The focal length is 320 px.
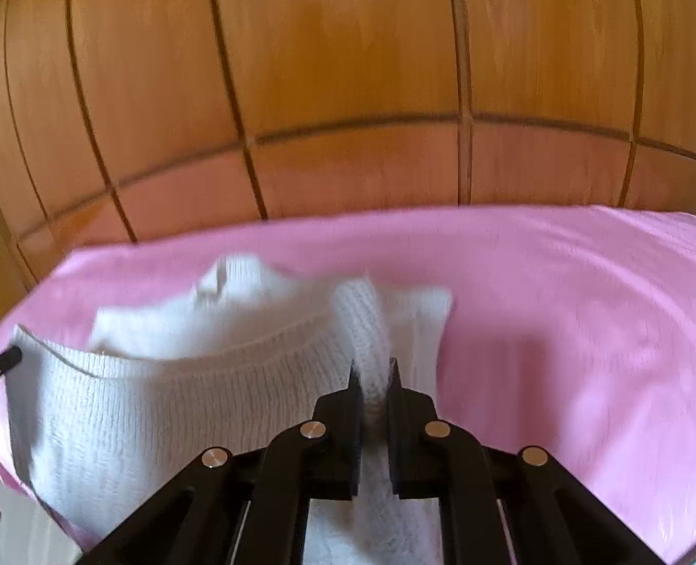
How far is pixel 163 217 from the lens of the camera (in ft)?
1.99

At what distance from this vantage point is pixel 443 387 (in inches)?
9.30

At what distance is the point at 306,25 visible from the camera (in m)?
0.36

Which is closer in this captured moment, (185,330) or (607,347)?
(607,347)

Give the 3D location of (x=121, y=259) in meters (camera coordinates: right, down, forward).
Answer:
(-0.507, -0.054, 0.574)

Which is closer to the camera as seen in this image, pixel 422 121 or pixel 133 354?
pixel 133 354

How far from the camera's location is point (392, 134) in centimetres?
47.3

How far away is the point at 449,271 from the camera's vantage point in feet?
1.19

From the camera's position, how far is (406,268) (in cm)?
38.2

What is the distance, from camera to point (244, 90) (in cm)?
43.7

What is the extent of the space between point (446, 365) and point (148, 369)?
0.26 metres

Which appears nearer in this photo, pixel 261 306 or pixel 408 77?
pixel 261 306

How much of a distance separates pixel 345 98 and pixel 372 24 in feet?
0.44

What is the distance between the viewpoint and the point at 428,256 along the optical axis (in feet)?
1.30

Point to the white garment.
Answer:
[164, 399]

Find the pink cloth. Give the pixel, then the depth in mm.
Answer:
(601, 333), 239 mm

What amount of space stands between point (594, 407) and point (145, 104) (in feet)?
2.56

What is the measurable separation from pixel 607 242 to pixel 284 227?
0.54 metres

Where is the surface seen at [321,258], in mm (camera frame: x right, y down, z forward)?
(-37, -32, 429)
